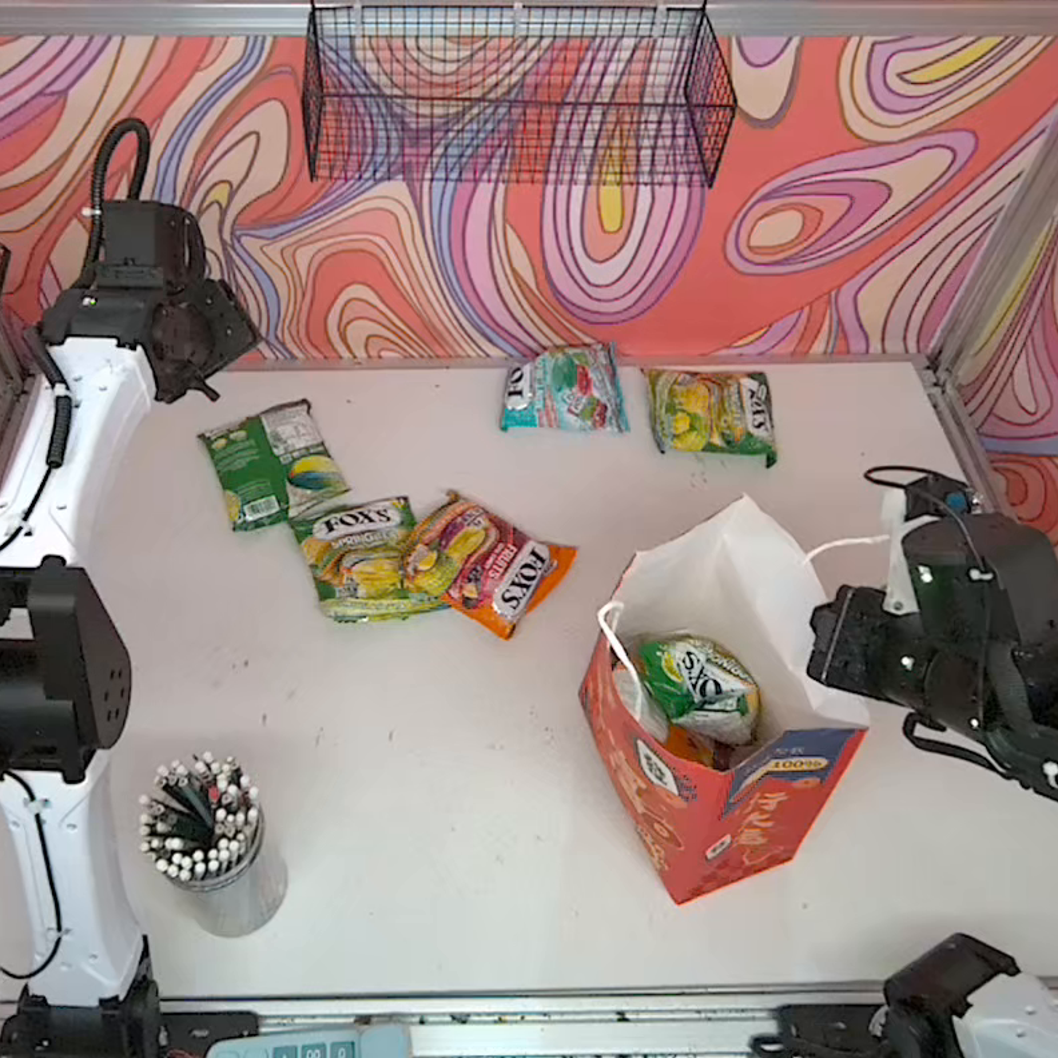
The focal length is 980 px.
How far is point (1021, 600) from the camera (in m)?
0.49
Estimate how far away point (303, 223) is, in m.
1.12
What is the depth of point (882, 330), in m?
1.27
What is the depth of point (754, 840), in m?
0.79
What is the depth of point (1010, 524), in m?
0.52
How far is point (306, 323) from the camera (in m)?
1.23
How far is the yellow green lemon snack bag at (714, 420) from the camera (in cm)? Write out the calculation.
Physical size: about 14.8 cm
Opposite edges: (651, 420), (776, 420)
Size in the image = 776 - 651 = 125 px
Depth = focal length * physical size / size in the image = 980 * 14.8 / 125 = 116.0 cm
